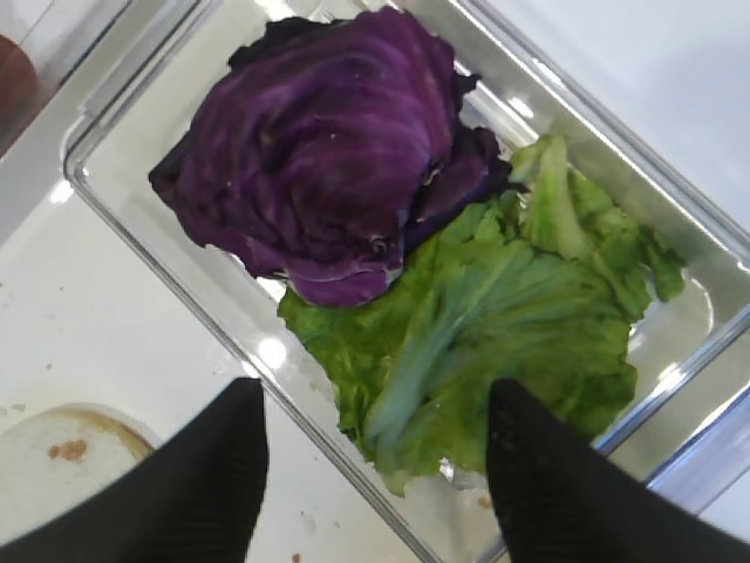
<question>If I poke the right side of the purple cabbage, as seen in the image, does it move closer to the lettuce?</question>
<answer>no</answer>
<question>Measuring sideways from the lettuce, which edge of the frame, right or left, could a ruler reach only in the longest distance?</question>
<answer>left</answer>
